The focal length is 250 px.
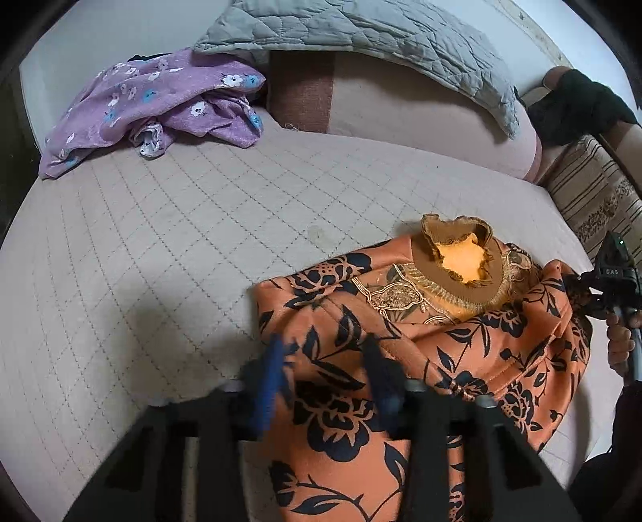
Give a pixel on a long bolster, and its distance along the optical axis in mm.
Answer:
(421, 105), 345 mm

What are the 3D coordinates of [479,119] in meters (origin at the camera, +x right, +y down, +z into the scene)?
(0.341, -0.332, 0.363)

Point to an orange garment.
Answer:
[433, 353]

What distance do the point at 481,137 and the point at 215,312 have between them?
1.966 feet

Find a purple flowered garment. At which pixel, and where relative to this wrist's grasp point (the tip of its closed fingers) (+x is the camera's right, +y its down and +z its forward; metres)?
[160, 96], offset (-0.196, -0.256, 0.064)

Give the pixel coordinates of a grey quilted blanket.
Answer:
[381, 28]

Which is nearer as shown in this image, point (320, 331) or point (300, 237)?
point (320, 331)

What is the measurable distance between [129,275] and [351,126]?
400mm

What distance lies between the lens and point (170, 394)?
133mm

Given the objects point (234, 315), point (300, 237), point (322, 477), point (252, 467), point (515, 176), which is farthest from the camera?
point (515, 176)

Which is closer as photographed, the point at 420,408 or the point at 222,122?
the point at 420,408

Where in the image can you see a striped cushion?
[593, 192]

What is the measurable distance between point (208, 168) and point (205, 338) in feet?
0.67

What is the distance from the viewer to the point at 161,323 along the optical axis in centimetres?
15.8

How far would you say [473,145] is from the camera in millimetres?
416

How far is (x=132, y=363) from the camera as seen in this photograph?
0.14 metres

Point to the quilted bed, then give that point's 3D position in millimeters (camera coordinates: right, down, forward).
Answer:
(168, 249), at (-136, -23, 192)

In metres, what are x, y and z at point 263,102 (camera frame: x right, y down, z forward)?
(-0.102, -0.318, 0.365)

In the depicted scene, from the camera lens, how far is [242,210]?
23.0 centimetres

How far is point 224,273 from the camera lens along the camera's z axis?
0.19m

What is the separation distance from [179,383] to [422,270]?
0.733 feet

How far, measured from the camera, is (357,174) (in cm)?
29.9

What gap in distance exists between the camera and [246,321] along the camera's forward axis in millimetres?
174
